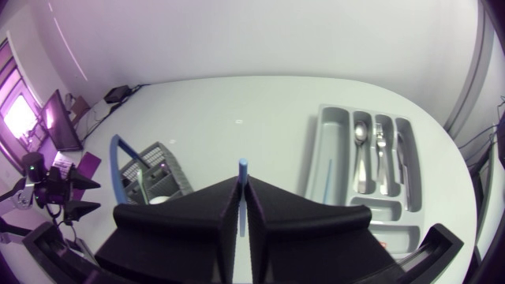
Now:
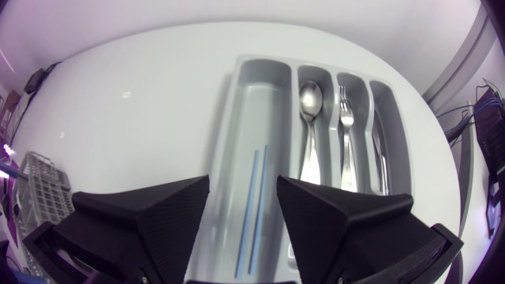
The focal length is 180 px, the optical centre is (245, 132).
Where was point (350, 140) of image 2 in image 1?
[383, 155]
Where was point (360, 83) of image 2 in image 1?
[389, 120]
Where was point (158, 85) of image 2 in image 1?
[263, 119]
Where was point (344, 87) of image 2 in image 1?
[380, 124]
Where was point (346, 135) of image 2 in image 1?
[381, 152]
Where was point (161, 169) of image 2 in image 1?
[272, 169]
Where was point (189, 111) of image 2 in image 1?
[288, 137]
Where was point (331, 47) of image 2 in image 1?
[374, 96]
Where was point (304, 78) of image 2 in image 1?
[356, 119]
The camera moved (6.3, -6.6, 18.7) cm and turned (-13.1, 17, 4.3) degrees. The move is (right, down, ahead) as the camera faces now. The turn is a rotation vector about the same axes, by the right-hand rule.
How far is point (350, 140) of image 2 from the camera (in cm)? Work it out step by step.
Match in image 1: (383, 155)
Lens distortion: too large to triangulate
Depth ≈ 24.5 cm
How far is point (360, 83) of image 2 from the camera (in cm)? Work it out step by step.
Match in image 1: (389, 120)
Lens distortion: too large to triangulate
Depth ≈ 24.5 cm
